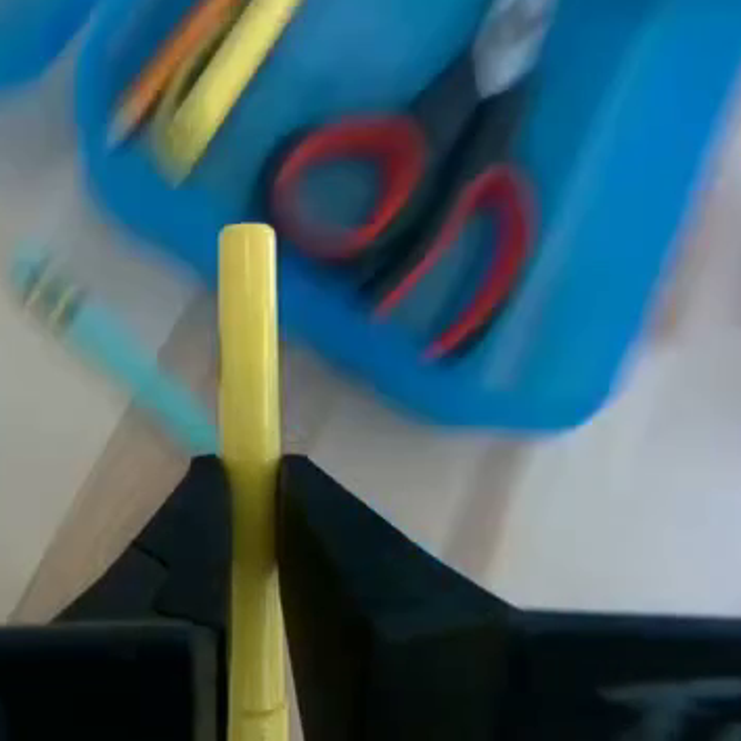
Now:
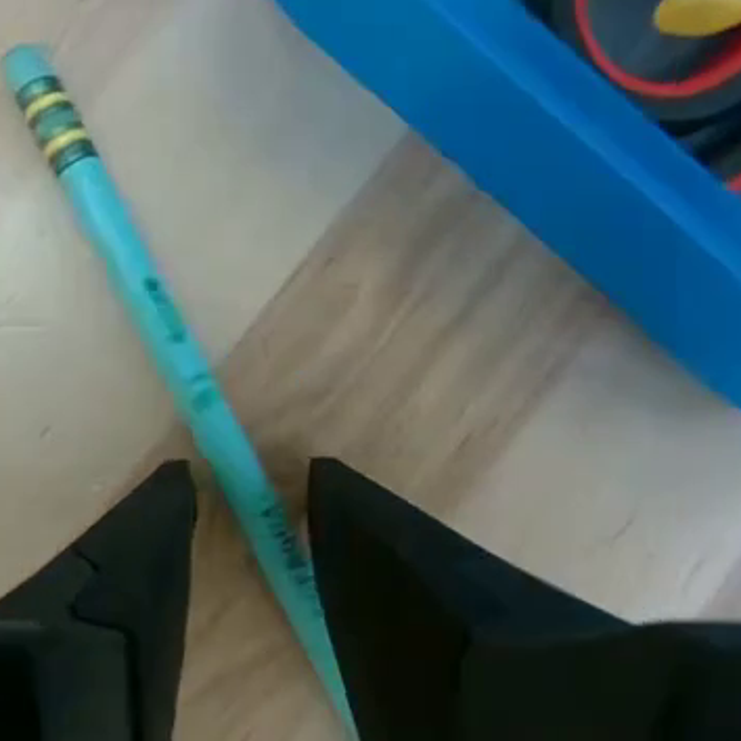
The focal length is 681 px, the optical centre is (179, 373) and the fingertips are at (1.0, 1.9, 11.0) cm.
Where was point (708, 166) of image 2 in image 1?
[364, 298]
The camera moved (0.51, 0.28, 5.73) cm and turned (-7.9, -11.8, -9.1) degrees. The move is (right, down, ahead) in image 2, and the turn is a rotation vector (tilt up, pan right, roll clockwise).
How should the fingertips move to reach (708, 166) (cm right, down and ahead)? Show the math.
Same point in image 1: (364, 298)
Lens distortion: small
Without the rotation = (364, 298) rotated by (7.9, 11.8, 9.1) degrees = (551, 236)
Disparity in x = 551 - 708 = -157 px
Pixels from centre = 551 - 179 = 372 px
Depth = (focal length * move right - pixels from centre * move ahead) / disparity = (681 * 0.51 - 372 * 5.73) / (-157) = (347.31 - 2131.56) / (-157) = -1784.25 / (-157) = 11.4 cm
Right of the camera = (x - centre x) * depth / focal length = (708 - 179) * 11.4 / 681 = 8.9 cm
Down from the camera = (y - centre y) * depth / focal length = (166 - 373) * 11.4 / 681 = -3.5 cm
Offset = (right, down, depth) - fingertips = (8.9, -3.5, 11.4) - (1.0, 1.9, 11.0) = (7.9, -5.4, 0.4) cm
If I closed now, would that point be between the fingertips? no
